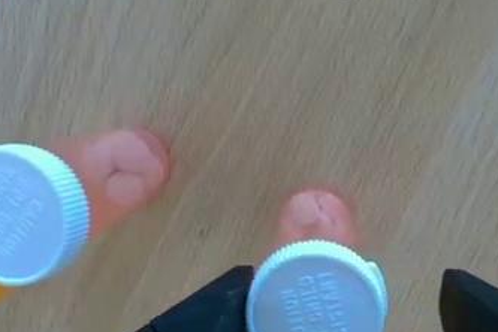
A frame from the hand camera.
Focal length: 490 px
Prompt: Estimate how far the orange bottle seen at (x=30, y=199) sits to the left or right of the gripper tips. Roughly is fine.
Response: 6 centimetres left to line up with the orange bottle seen at (x=30, y=199).

